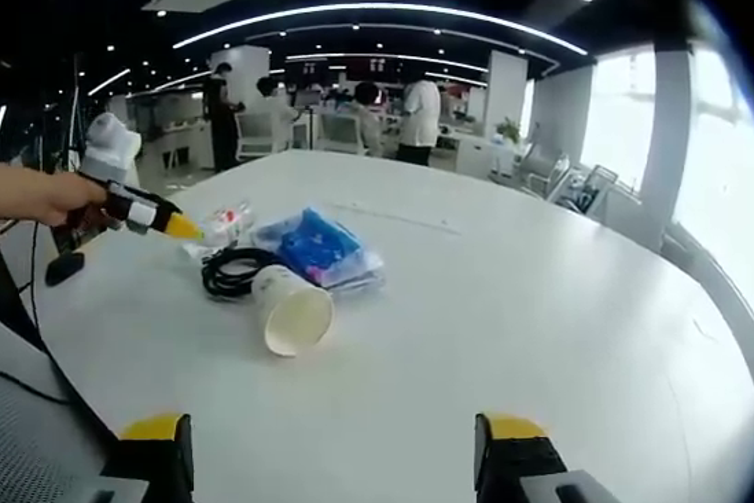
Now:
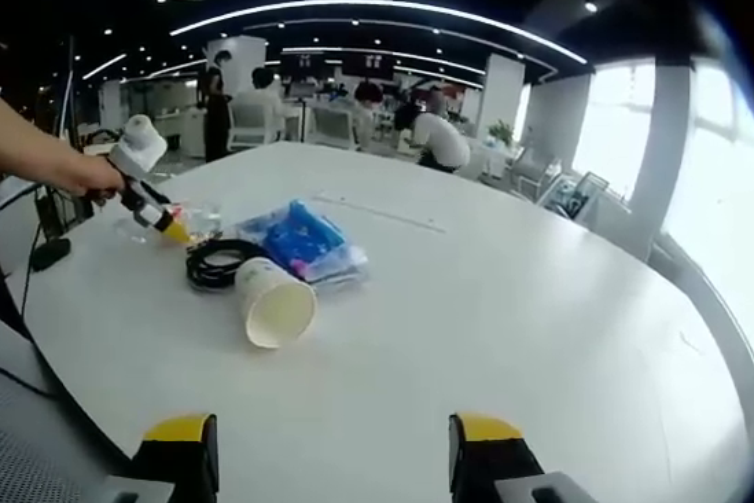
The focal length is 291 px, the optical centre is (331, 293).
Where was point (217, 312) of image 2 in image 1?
[235, 321]
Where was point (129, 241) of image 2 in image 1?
[144, 253]
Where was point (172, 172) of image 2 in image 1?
[182, 184]
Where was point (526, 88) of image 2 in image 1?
[530, 84]
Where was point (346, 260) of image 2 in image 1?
[362, 265]
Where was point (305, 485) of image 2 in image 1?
[327, 491]
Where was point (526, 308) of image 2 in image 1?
[542, 306]
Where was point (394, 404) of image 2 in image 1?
[415, 407]
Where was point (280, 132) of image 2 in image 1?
[289, 140]
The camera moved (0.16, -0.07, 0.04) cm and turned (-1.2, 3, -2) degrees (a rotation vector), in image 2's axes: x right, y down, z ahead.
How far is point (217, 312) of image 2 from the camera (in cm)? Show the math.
Same point in image 1: (235, 321)
Lens distortion: small
Corrected for the turn = (235, 321) rotated by (1.2, -3, 2) degrees = (217, 312)
Parallax in x = 217 − 217 = 0 px, too small to triangulate
Estimated depth ≈ 31.4 cm
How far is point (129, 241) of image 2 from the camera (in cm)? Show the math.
Same point in image 1: (144, 253)
Lens distortion: too large to triangulate
Estimated depth ≈ 42.3 cm
